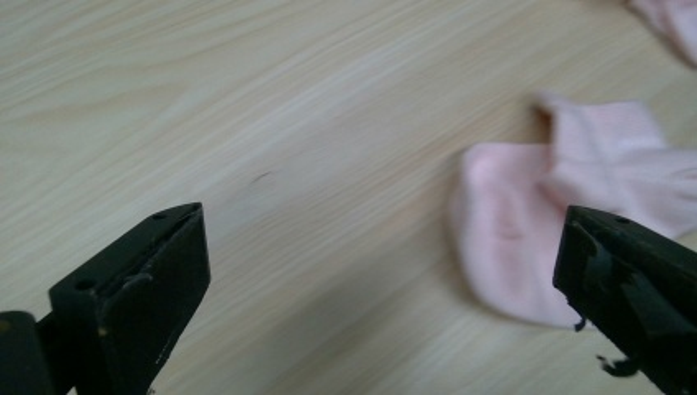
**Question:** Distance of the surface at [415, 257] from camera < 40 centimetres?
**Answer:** yes

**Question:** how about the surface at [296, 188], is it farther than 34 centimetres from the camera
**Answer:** no

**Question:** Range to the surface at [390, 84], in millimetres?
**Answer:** About 176 millimetres.

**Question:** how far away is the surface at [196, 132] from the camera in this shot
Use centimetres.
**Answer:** Close to 16.0 centimetres.

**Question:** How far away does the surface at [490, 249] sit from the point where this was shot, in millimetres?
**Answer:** Approximately 147 millimetres.

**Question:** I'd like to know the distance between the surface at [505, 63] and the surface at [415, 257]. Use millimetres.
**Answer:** Around 115 millimetres.

